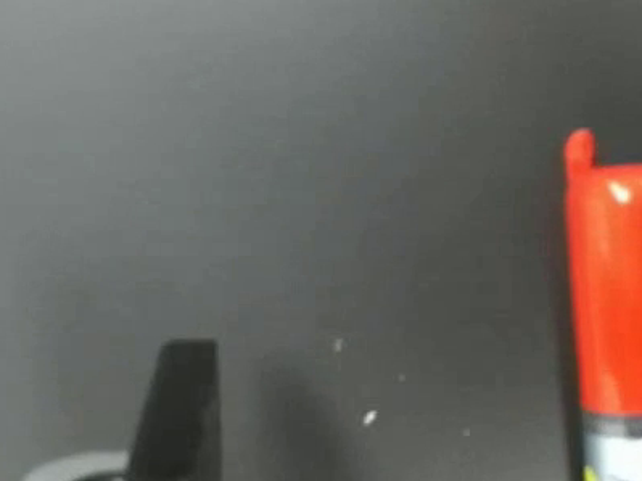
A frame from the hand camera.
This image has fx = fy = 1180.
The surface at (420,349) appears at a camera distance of 7.7 in.
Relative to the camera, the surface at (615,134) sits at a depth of 7.5 in.
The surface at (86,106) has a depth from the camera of 7.8 in.
